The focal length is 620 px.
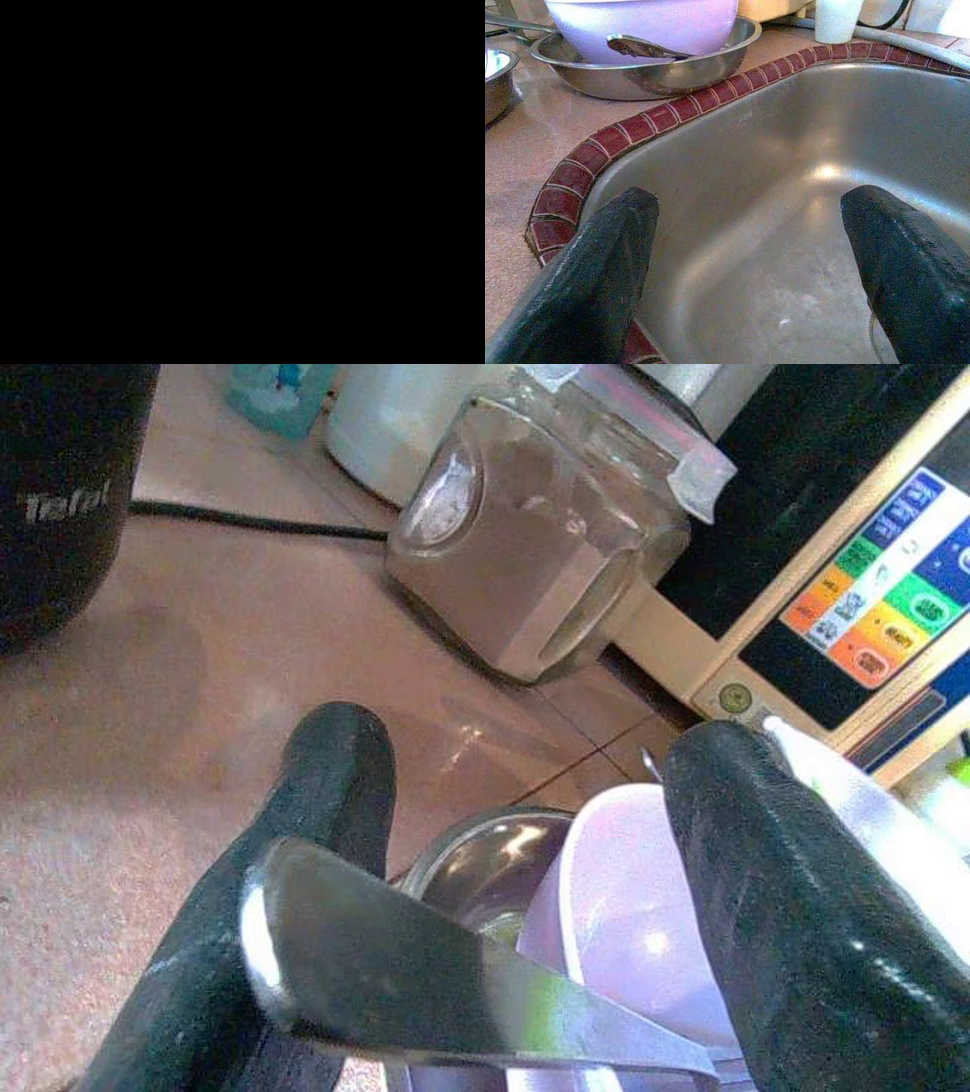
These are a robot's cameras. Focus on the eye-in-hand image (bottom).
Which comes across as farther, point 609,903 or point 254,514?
point 254,514

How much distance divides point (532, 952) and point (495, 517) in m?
0.207

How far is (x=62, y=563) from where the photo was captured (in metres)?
0.153

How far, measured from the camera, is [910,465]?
1.026 ft

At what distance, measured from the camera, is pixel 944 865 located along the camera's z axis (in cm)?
30.6

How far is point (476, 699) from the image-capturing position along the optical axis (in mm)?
296

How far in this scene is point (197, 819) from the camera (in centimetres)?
16.6

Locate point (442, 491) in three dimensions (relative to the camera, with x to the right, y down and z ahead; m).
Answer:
(-0.022, -0.111, 0.290)

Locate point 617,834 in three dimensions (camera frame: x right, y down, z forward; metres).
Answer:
(0.035, 0.030, 0.167)

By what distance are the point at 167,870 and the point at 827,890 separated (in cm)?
14.6

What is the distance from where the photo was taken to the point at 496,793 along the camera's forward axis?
0.819 feet

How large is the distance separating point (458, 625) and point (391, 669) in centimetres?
4.9

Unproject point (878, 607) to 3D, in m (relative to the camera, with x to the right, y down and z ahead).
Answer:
(0.213, -0.064, 0.331)

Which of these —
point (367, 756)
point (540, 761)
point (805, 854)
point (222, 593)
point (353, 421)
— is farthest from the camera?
point (353, 421)

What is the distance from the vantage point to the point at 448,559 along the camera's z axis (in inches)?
11.75

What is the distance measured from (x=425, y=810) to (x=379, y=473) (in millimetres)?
284

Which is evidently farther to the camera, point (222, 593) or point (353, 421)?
point (353, 421)

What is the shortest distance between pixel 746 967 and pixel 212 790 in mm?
150

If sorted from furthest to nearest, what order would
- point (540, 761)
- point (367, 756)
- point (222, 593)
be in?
point (540, 761)
point (222, 593)
point (367, 756)

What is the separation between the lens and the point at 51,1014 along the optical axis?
0.118 meters

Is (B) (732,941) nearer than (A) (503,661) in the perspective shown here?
Yes

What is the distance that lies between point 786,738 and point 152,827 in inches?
11.05

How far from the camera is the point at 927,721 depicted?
334 millimetres
